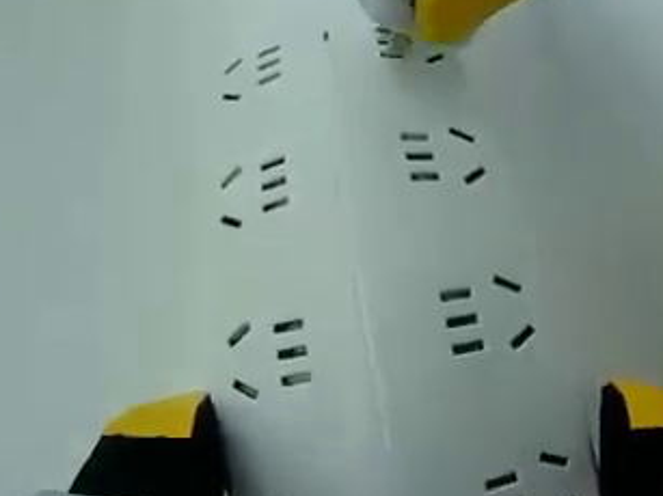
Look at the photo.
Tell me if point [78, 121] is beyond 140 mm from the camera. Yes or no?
Yes.

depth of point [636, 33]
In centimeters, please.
I'd say 15.8 cm.

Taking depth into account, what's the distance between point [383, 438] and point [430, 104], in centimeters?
Roughly 9.1 cm in a straight line.

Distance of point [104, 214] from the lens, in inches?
Depth: 6.5 in.

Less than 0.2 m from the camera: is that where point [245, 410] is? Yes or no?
Yes.

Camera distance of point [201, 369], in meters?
I'd estimate 0.137 m.

